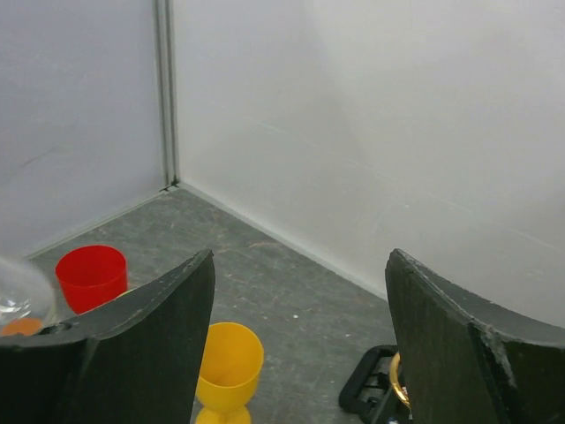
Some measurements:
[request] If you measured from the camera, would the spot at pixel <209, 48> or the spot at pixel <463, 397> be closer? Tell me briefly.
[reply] Should be the spot at pixel <463, 397>.
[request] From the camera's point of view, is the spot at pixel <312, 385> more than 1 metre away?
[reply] no
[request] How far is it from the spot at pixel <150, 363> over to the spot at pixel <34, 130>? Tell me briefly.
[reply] Estimated: 0.790 metres.
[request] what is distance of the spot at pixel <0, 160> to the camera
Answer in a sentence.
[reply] Its depth is about 0.702 metres.
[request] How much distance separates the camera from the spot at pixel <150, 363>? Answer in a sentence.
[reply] The depth is 0.087 metres.
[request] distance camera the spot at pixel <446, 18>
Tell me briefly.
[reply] Estimated at 0.522 metres.
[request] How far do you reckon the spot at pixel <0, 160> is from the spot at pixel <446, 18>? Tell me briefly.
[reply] Around 0.774 metres.
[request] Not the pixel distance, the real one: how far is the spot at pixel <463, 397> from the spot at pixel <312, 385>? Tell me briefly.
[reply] roughly 0.558 metres
